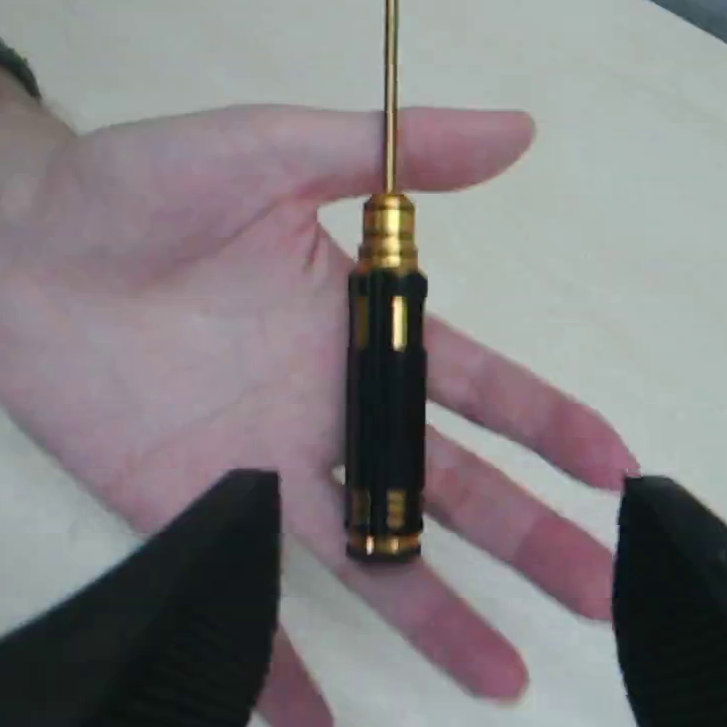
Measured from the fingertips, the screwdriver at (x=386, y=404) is 0.070 m away.
